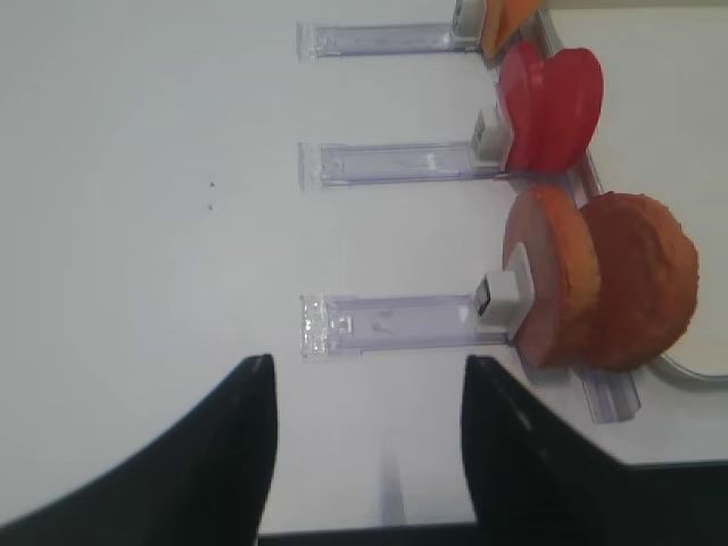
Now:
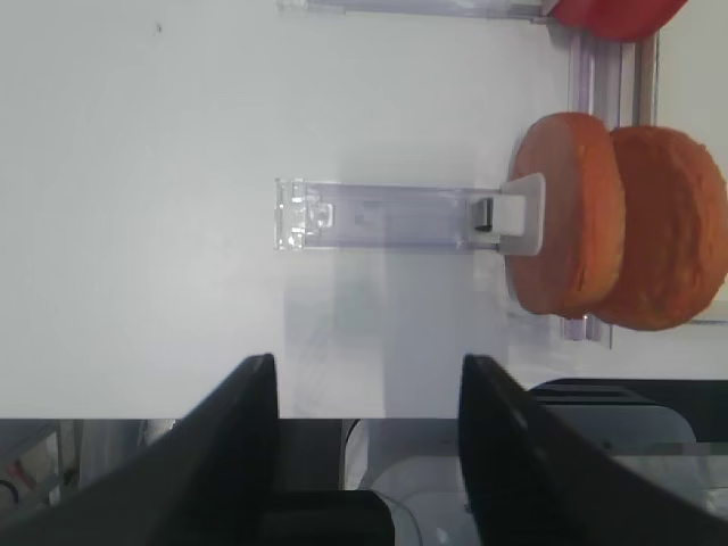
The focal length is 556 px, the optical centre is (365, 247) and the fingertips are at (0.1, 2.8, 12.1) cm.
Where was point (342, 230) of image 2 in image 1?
[362, 336]
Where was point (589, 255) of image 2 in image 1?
[567, 261]
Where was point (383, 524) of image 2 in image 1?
out of view
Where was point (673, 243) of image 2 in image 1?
[643, 258]
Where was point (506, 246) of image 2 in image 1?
[511, 325]
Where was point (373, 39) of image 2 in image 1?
[375, 201]
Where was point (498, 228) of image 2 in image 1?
[496, 295]
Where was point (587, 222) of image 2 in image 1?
[557, 237]
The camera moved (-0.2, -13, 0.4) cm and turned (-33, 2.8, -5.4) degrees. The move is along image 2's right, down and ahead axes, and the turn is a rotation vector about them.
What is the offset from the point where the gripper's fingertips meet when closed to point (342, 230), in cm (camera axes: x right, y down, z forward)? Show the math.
In image 1: (362, 336)
Lens distortion: small
With the camera's turn undone = (362, 336) rotated by (33, -2.8, 5.4) degrees = (340, -1)
Shift in y = -1 - 230 = -231 px
Pixels from centre = -1 - 247 = -248 px
Depth = (focal length × move down - pixels from centre × move ahead) / shift = (556 × (-13) - (-248) × 0.4) / (-231) = (-7228 - (-99.2)) / (-231) = -7128.8 / (-231) = 30.9 cm
Right of the camera = (x - centre x) × depth / focal length = (342 - 365) × 30.9 / 556 = -1.3 cm
Down from the camera = (y - centre y) × depth / focal length = (230 - 247) × 30.9 / 556 = -0.9 cm
Offset = (right, down, depth) - fingertips = (-1.3, -0.9, 30.9) - (0.1, 2.8, 12.1) = (-1.4, -3.7, 18.8) cm
Would the fingertips close on that exact spot? no
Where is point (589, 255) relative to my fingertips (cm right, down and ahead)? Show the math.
In image 1: (567, 261)
Lens distortion: small
With the camera's turn undone = (567, 261) rotated by (33, -2.8, 5.4) degrees = (580, -68)
Shift in y = -68 - 255 = -323 px
Pixels from centre = -68 - 247 = -315 px
Depth = (focal length × move down - pixels from centre × move ahead) / shift = (556 × (-13) - (-315) × 0.4) / (-323) = (-7228 - (-126)) / (-323) = -7102 / (-323) = 22.0 cm
Right of the camera = (x - centre x) × depth / focal length = (589 - 365) × 22.0 / 556 = 8.9 cm
Down from the camera = (y - centre y) × depth / focal length = (255 - 247) × 22.0 / 556 = 0.3 cm
Offset = (right, down, depth) - fingertips = (8.9, 0.3, 22.0) - (0.1, 2.8, 12.1) = (8.8, -2.5, 9.9) cm
Would the fingertips close on that exact spot? no
